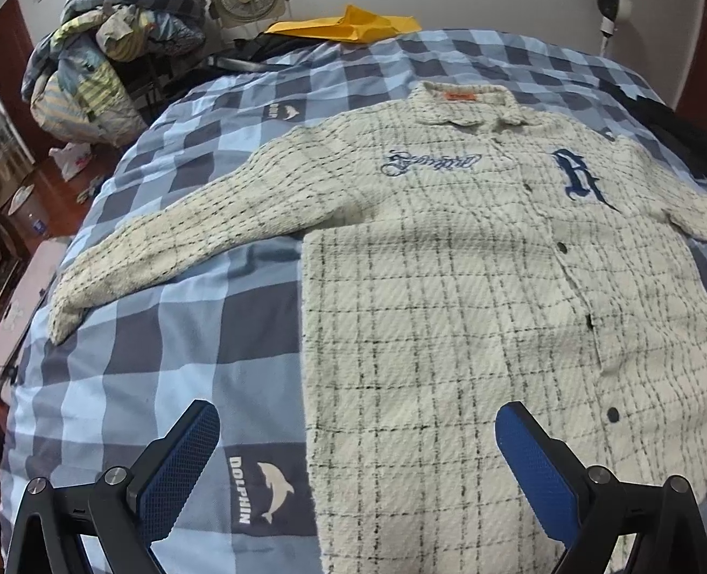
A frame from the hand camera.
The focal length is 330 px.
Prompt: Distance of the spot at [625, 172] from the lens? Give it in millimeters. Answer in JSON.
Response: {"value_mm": 385}

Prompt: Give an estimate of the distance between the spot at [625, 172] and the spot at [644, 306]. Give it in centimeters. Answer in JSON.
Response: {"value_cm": 27.1}

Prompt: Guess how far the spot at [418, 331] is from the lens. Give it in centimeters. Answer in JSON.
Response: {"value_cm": 27.8}

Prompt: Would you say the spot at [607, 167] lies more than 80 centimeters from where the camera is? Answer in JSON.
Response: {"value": false}

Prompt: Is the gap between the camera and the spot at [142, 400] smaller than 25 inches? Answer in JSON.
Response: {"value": true}

